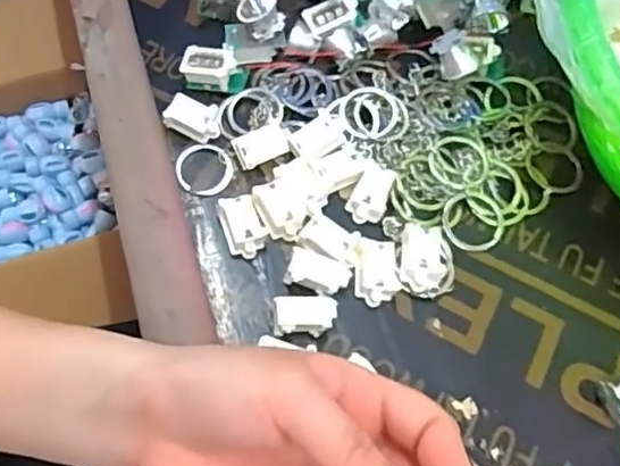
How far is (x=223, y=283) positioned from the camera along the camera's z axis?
0.33 meters

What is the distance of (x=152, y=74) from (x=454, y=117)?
0.17 m

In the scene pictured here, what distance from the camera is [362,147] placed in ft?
1.16

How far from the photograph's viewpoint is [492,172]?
1.187 feet

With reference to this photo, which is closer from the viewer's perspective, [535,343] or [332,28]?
[535,343]

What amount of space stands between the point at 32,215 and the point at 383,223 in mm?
747

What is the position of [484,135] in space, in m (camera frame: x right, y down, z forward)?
(0.088, -0.053, 0.369)

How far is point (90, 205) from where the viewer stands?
96.3cm

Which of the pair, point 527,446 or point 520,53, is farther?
point 520,53

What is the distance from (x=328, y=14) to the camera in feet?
1.23

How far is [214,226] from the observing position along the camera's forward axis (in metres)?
0.34

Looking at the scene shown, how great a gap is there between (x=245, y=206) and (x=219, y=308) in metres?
0.05

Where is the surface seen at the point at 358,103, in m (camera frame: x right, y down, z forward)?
(0.024, -0.070, 0.363)

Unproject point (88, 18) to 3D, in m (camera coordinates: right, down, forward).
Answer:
(-0.129, -0.124, 0.365)

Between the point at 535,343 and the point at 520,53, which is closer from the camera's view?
the point at 535,343

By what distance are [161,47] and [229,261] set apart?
13.5 centimetres

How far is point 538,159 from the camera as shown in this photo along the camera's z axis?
37.2cm

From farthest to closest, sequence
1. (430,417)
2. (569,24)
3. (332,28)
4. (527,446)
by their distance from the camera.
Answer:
(332,28) > (527,446) > (569,24) > (430,417)

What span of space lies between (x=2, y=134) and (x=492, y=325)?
88.3 cm

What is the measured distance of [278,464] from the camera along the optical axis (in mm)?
269

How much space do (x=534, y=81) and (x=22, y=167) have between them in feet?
2.65

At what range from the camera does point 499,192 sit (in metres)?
0.36

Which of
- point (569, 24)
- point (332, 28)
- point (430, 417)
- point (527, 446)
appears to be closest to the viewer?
point (430, 417)
